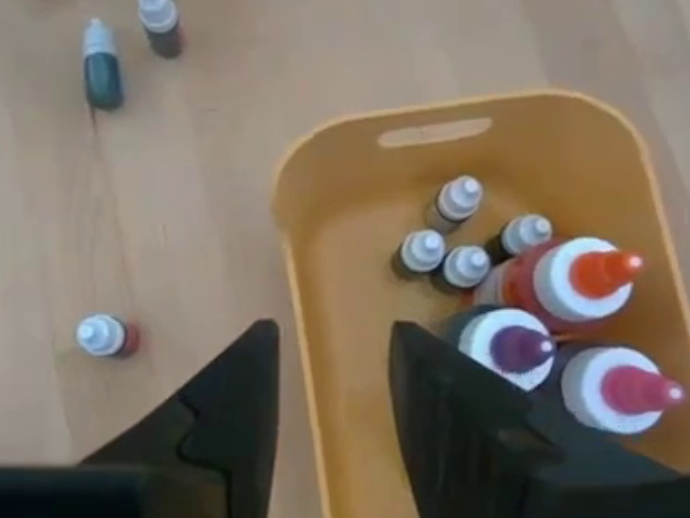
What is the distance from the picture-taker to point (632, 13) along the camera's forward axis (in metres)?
0.337

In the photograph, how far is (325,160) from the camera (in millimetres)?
248

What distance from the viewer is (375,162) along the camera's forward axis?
0.878ft

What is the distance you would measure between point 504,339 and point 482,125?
99 mm

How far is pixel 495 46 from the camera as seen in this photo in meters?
0.327

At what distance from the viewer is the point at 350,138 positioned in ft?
0.789

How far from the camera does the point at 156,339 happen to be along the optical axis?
28.2 centimetres

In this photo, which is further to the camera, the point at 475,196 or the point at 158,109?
the point at 158,109

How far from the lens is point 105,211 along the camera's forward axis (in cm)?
29.2

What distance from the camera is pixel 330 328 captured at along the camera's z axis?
0.288 metres

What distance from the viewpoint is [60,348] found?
0.277 m

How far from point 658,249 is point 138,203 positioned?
0.231 metres

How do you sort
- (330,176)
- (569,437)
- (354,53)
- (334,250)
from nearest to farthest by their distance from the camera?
(569,437) → (330,176) → (334,250) → (354,53)

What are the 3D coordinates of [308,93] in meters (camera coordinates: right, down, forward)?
(-0.020, -0.088, 0.313)

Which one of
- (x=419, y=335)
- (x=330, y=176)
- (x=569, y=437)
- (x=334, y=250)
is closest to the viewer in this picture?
(x=569, y=437)

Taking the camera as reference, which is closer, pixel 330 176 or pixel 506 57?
pixel 330 176

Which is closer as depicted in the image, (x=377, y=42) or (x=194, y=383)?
(x=194, y=383)

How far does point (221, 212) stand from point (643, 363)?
0.195 m

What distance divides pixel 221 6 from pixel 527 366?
248 millimetres

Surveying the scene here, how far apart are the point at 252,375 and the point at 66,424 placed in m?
0.234

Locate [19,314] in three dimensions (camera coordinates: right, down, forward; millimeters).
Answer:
(-162, 28, 279)

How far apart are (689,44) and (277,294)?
0.258 metres

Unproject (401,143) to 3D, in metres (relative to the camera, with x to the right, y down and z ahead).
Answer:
(0.023, -0.049, 0.257)
